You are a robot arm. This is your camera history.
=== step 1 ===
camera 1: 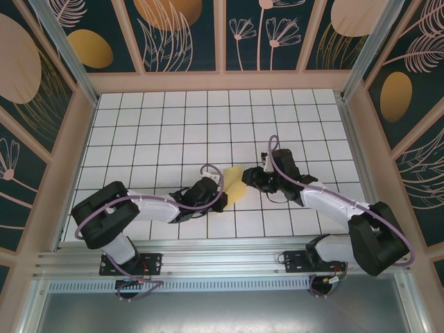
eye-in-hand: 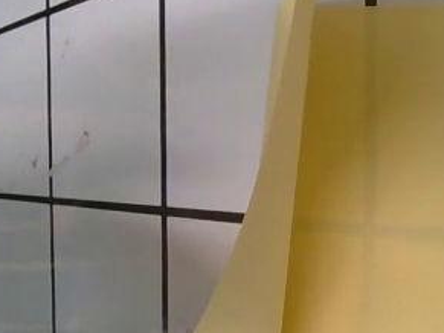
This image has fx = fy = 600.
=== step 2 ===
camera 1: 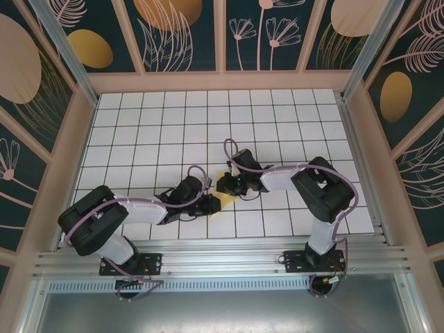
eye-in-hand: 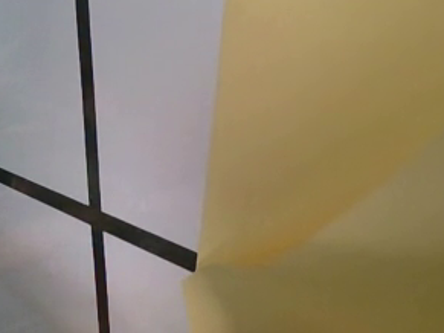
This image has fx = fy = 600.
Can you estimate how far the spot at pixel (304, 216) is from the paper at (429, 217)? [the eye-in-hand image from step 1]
4.4 centimetres
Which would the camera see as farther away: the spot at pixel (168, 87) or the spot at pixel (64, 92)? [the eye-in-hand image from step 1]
the spot at pixel (64, 92)
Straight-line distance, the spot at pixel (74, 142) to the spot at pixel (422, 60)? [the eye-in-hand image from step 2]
7.2 centimetres
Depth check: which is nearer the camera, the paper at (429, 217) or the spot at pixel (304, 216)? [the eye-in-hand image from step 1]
the paper at (429, 217)
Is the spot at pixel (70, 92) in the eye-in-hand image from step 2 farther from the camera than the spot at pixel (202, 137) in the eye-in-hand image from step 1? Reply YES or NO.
NO
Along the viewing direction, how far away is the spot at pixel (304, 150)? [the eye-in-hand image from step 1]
18.8 centimetres
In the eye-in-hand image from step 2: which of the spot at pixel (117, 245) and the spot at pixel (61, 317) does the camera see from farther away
the spot at pixel (61, 317)
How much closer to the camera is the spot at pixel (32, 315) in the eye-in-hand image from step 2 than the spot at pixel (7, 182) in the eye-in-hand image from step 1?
22.1 centimetres
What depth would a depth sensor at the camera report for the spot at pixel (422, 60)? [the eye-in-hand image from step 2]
6.5 centimetres
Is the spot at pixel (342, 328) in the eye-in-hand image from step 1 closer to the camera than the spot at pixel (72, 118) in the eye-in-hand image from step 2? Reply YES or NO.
NO
